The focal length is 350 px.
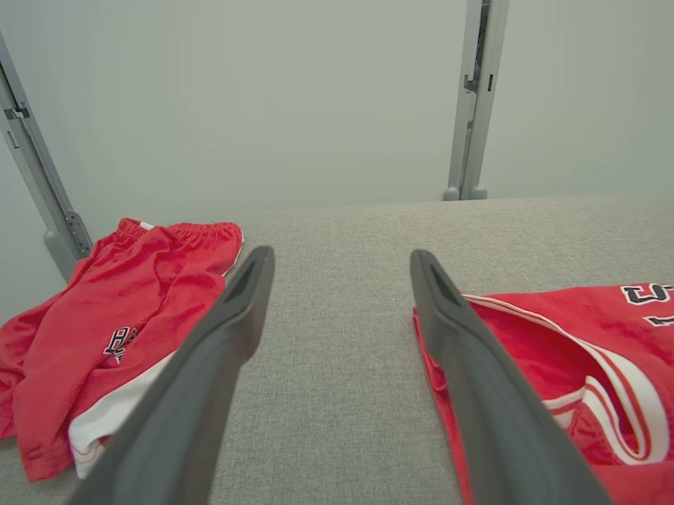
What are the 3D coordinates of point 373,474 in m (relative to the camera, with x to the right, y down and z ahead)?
(0.021, 0.127, 0.197)

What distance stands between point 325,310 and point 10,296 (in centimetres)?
71.1

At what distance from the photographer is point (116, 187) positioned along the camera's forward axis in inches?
32.79

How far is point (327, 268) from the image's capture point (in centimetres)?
35.4

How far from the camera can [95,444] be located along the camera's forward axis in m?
0.20

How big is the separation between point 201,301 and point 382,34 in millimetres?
663

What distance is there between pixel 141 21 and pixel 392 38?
0.51m

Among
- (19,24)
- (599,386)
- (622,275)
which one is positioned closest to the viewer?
(599,386)

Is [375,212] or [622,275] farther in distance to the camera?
[375,212]

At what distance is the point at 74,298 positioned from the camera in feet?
0.95

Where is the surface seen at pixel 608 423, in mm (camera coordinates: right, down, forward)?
(136, 86, 170)

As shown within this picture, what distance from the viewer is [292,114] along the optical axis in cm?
76.2

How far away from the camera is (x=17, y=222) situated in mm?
656

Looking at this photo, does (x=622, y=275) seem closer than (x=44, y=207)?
Yes

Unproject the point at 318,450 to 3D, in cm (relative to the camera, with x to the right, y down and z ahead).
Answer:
(-1.1, 11.9, 20.7)

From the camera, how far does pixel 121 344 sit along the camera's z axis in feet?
0.79

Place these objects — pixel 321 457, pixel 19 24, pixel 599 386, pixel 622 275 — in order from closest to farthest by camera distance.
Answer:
pixel 599 386, pixel 321 457, pixel 622 275, pixel 19 24

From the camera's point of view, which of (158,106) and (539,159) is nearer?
(158,106)

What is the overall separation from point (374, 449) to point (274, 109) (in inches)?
28.45

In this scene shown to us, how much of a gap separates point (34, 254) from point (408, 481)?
33.64 inches

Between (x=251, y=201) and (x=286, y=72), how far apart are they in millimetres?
318

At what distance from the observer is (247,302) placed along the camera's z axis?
0.08 meters

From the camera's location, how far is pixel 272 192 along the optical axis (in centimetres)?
85.8
